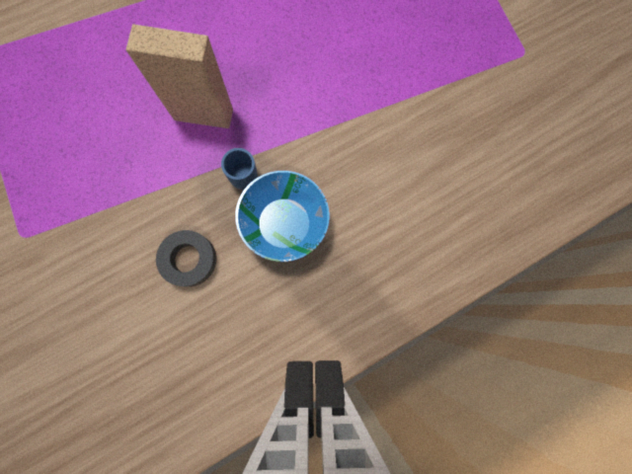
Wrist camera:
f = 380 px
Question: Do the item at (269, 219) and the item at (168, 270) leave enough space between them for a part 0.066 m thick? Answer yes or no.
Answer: No

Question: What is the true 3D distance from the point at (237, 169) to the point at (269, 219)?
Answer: Around 0.073 m

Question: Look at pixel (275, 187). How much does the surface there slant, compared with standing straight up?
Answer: Around 26°

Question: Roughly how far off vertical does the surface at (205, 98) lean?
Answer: Around 0°

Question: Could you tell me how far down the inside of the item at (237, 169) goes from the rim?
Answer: Around 0.037 m

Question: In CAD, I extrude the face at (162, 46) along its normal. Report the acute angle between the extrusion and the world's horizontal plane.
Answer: Around 90°

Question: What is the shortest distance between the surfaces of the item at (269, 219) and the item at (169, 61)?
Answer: Around 0.087 m

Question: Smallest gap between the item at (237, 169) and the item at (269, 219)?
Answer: Around 0.010 m

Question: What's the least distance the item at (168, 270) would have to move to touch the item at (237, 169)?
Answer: Around 0.068 m

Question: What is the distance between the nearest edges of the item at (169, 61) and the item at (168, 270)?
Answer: Around 0.135 m

